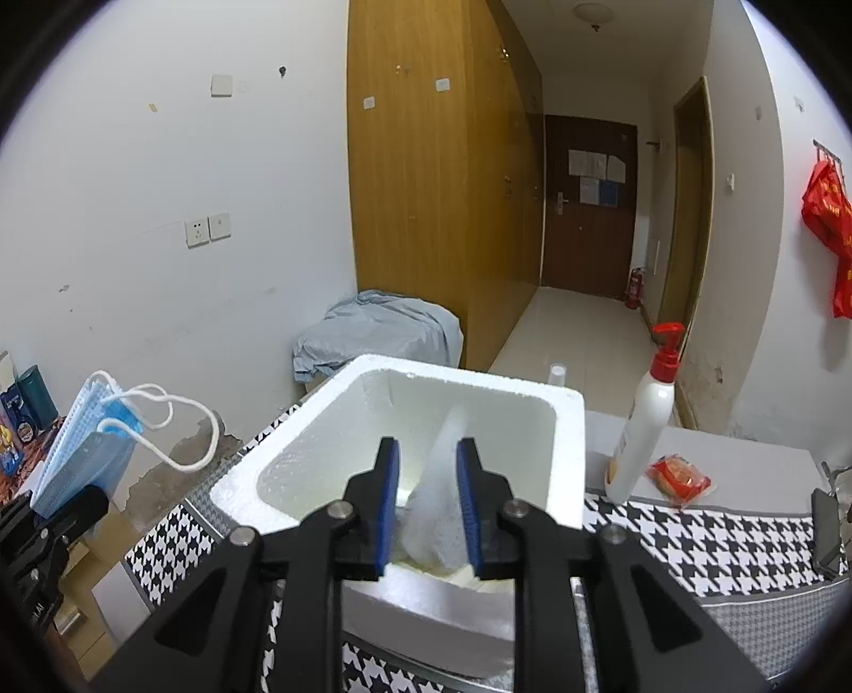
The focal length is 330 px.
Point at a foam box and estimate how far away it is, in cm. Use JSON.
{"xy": [527, 429], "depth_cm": 21.7}
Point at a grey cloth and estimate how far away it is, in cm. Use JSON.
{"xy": [383, 323], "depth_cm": 134.9}
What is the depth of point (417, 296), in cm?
150.8
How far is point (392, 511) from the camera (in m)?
0.085
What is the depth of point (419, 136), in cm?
112.5
